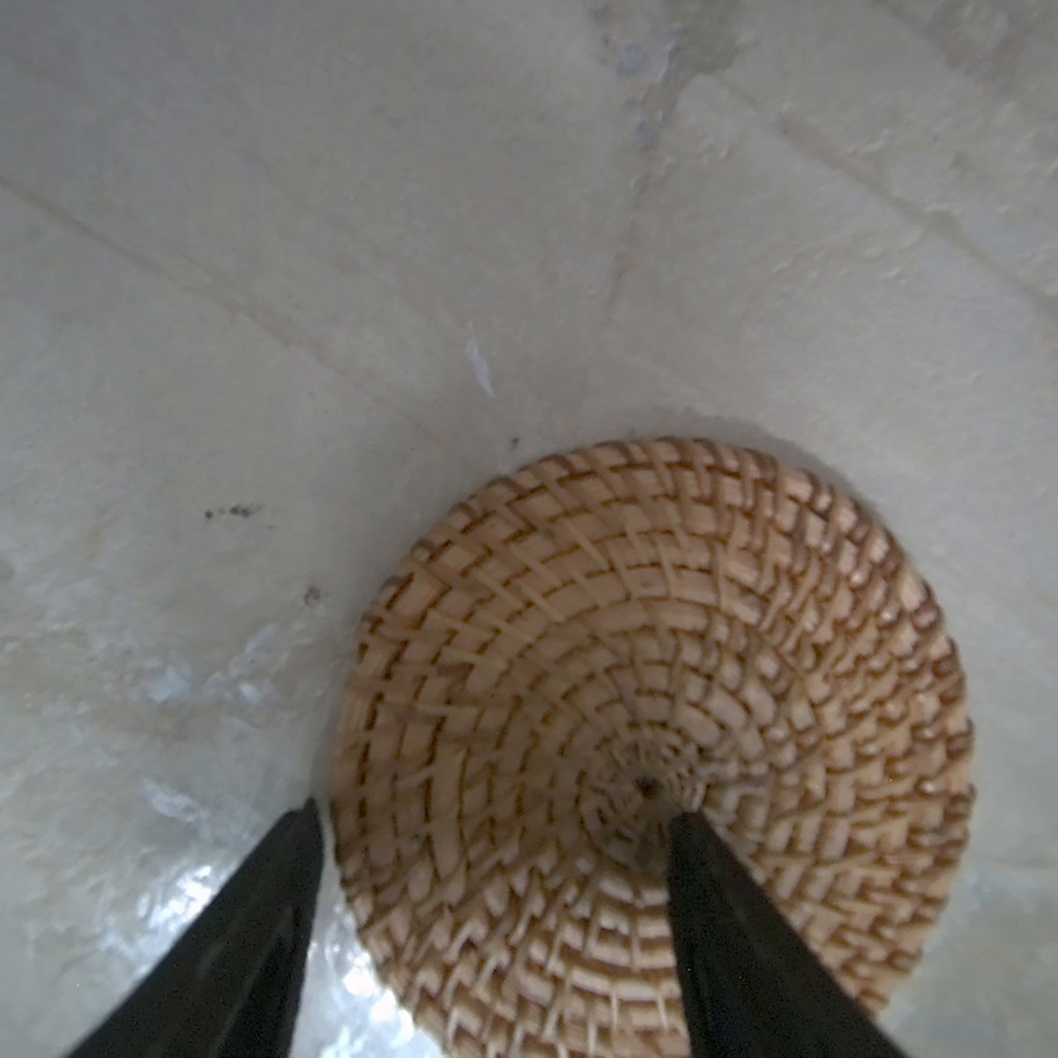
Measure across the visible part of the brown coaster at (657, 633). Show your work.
Physical span ~ 10.7 cm
Opposite edges: (337, 750), (971, 743)
Span in the image = sqrt((971 - 337)**2 + (750 - 743)**2) = 634 px
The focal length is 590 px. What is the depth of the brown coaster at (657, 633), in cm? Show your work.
Depth = focal length * physical span / span in the image = 590 * 10.7 / 634 = 10.0 cm
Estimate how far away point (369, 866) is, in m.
0.095
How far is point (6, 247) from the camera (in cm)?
9.2
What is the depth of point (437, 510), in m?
0.097
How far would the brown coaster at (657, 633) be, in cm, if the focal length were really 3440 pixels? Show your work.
Depth = focal length * physical span / span in the image = 3440 * 10.7 / 634 = 58.1 cm
